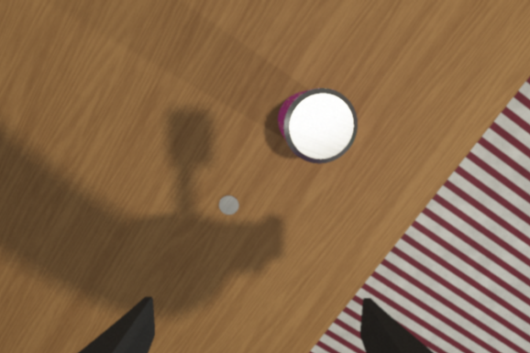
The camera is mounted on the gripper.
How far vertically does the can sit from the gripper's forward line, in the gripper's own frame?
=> 6.6 cm up
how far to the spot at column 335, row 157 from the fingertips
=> ~16.9 cm
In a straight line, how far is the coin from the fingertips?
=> ~28.8 cm
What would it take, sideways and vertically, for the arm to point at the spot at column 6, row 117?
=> 25.9 cm left / 6.6 cm up
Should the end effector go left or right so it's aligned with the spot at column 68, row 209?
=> left
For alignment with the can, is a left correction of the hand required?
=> no
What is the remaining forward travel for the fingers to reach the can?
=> ~15.2 cm
